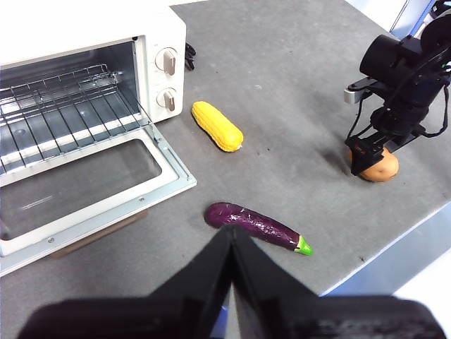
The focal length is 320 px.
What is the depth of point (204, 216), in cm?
49.9
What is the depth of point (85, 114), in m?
0.560
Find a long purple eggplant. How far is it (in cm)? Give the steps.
Location: (258, 225)
Endpoints: (205, 209), (304, 240)
Apparent span = √((304 − 205)² + (240 − 209)²) = 104 px
Real span ≈ 15.7 cm
Distance from the camera = focal length × real span ÷ apparent span = 320 × 15.7 ÷ 104 = 48.3 cm
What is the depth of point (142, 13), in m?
0.436
